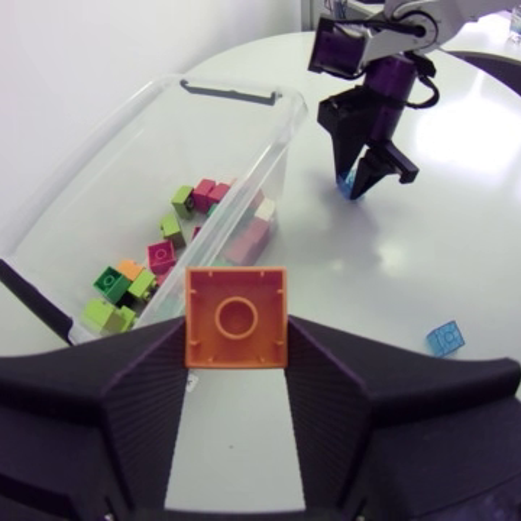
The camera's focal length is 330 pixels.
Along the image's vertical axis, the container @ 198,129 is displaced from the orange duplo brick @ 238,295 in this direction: up.
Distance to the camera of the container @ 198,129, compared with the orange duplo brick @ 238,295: farther.
